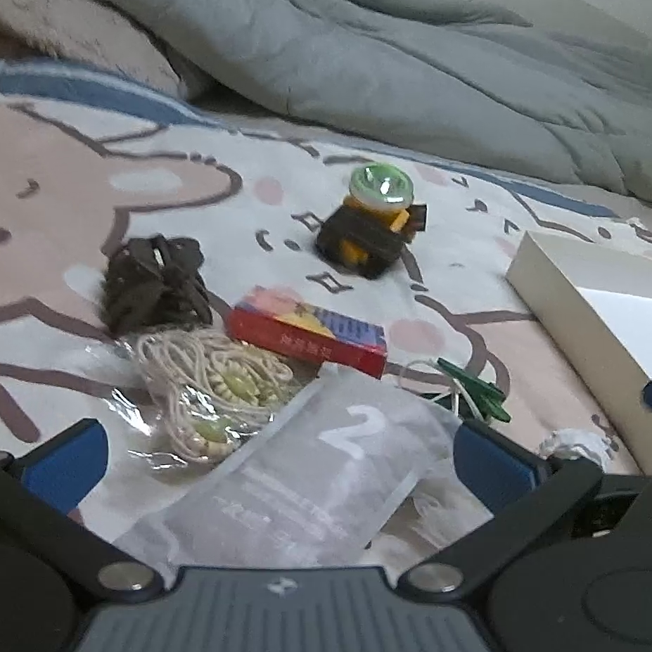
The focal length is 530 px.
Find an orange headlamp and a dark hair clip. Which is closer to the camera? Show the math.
Orange headlamp: at (372, 221), depth ≈ 40.4 cm
Dark hair clip: at (155, 280), depth ≈ 28.7 cm
Depths: 28.7 < 40.4
Closer to the camera: dark hair clip
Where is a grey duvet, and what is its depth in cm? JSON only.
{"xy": [352, 34], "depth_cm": 77.1}
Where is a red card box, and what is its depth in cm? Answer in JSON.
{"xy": [306, 330], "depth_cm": 28.8}
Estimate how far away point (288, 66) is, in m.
0.683
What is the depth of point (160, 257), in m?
0.304
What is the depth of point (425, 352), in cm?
34.5
